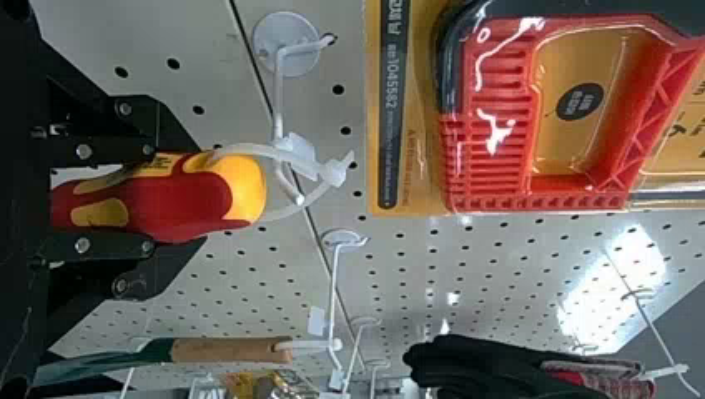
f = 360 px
- viewer distance to the surface at [461, 128]: 0.117 m.
- the red-and-yellow screwdriver near [192, 200] z-depth: 0.113 m.
- the pegboard near [416, 275] to the hook near [278, 92] depth separation: 0.181 m.
- camera depth of the surface at [45, 37]: 0.176 m.
- measured distance the red-and-yellow screwdriver near [192, 200] to the hook near [278, 92]: 0.088 m.
